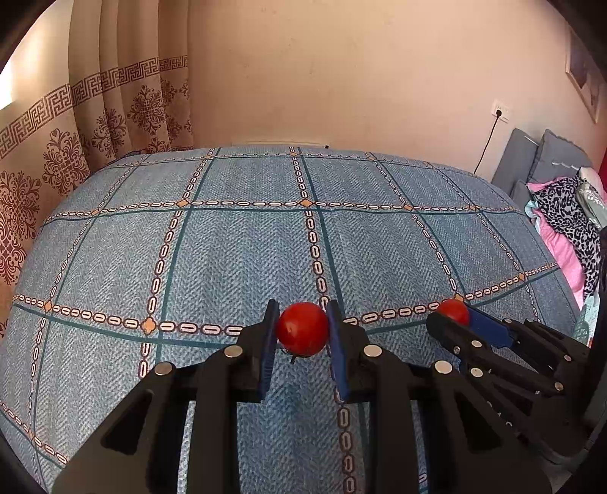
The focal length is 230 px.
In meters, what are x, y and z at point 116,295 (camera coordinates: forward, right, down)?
(0.138, -0.145, 0.036)

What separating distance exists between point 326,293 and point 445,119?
117.0cm

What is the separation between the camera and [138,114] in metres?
0.43

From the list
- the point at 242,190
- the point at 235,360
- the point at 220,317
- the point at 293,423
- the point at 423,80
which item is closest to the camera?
the point at 235,360

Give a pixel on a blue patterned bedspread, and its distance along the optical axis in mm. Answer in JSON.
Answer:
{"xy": [236, 259], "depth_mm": 179}

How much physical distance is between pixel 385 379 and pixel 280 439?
8.7 centimetres

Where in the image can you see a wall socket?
(500, 111)

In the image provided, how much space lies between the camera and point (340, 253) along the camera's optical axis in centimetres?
19.6

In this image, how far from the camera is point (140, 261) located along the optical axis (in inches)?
6.40

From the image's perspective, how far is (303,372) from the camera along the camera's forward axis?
0.431ft

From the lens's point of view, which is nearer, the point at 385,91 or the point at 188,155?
the point at 188,155

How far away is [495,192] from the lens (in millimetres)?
329

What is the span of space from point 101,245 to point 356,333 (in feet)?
0.76

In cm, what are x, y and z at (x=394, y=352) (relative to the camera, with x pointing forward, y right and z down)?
(14.4, 6.6, 7.3)

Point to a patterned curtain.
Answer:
(76, 152)

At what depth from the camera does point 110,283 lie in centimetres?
14.3

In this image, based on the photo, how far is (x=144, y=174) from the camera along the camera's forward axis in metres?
0.26

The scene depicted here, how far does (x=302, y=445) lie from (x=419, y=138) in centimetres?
120.1

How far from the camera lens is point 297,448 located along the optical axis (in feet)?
0.32
